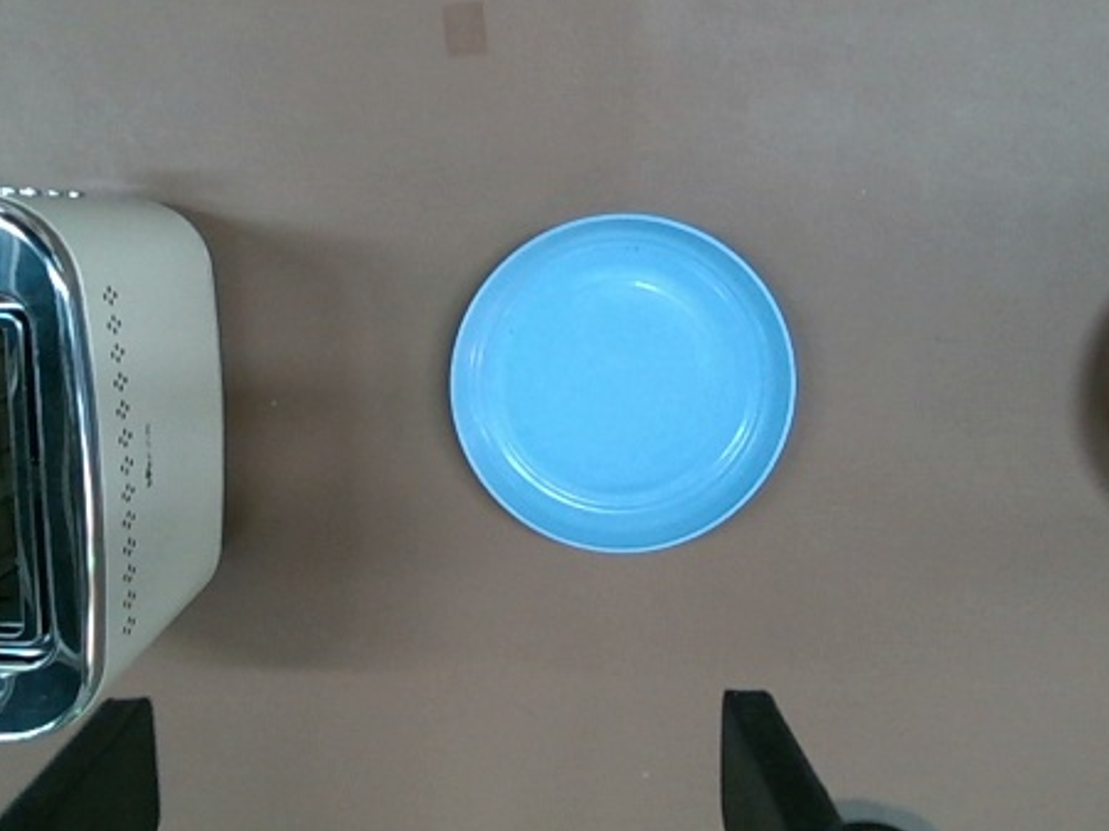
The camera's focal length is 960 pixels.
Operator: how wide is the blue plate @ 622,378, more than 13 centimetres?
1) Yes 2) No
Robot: 1) Yes
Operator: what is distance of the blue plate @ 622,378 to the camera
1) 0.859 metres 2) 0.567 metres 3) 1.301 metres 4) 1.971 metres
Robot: 2) 0.567 metres
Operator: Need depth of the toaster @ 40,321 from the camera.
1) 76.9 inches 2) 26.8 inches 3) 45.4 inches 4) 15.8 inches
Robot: 4) 15.8 inches
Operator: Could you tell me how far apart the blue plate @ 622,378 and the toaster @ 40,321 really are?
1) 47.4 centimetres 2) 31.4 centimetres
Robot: 2) 31.4 centimetres
